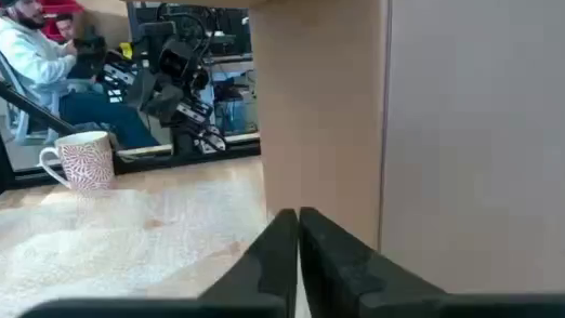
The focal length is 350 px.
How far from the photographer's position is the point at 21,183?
0.65 meters

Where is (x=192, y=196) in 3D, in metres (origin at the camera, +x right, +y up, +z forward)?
(-0.147, -0.061, 0.563)

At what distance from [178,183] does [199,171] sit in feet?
0.20

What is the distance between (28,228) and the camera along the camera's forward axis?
485 mm

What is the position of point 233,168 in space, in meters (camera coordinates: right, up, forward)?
(-0.095, -0.018, 0.668)

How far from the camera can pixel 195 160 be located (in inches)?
28.45

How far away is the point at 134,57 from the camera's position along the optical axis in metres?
0.57

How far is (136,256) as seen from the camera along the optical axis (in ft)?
1.34

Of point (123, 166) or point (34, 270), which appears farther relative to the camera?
point (123, 166)

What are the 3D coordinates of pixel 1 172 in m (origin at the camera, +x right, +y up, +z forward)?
(-0.524, -0.025, 0.624)

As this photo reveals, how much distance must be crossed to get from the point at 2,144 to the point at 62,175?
119mm

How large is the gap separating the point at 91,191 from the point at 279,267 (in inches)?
24.82

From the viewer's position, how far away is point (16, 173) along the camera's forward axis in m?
0.66

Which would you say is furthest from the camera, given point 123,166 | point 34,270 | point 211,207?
point 123,166

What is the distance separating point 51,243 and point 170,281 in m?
0.20

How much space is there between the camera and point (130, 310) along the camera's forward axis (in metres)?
0.03

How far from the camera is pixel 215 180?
0.62m

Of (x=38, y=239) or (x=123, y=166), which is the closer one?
(x=38, y=239)

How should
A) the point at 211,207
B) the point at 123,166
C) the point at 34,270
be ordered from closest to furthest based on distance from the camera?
the point at 34,270
the point at 211,207
the point at 123,166

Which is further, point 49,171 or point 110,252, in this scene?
point 49,171

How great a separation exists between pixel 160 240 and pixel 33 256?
15.9 centimetres

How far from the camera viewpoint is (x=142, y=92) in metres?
0.54
